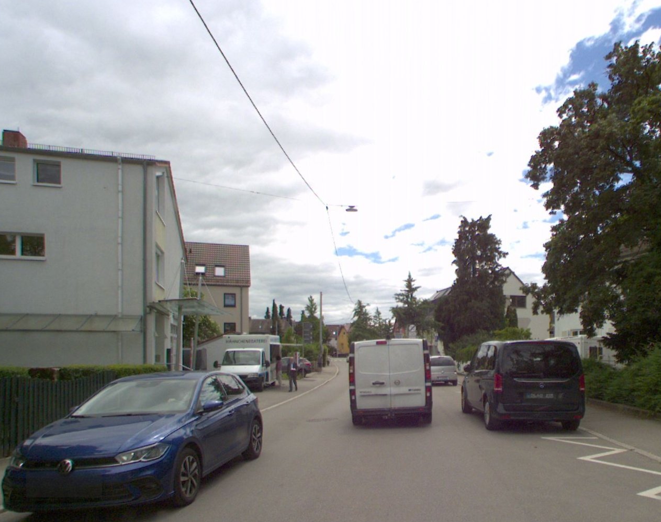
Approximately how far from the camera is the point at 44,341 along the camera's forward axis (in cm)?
1939

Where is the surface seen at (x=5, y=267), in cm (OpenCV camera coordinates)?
(-1111, 42, 1967)

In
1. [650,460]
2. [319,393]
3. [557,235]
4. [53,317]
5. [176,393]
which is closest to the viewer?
[650,460]

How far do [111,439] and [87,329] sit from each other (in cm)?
1365

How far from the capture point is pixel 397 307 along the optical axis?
137ft

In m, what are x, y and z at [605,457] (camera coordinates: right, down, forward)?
(4.00, 2.78, 6.54)

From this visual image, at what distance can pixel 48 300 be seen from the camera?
19.7 m

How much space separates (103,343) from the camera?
64.5 feet

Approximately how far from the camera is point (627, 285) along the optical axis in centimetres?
1250

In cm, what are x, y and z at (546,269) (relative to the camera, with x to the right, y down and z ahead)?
(719, 23, 1610)

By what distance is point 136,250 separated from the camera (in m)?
20.4

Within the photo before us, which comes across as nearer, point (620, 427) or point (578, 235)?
point (620, 427)

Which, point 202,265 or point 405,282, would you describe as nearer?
point 405,282

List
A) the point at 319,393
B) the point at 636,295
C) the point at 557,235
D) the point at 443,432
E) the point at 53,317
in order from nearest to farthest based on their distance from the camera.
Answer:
the point at 443,432, the point at 636,295, the point at 557,235, the point at 53,317, the point at 319,393

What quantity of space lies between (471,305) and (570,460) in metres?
37.0

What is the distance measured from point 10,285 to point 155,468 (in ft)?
55.2

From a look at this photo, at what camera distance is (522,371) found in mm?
9315

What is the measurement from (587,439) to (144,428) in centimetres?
713

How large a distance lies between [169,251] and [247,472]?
19932mm

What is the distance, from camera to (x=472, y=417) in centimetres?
1157

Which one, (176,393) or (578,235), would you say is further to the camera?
(578,235)

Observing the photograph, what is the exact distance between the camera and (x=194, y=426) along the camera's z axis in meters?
5.94

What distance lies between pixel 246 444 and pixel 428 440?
332 centimetres
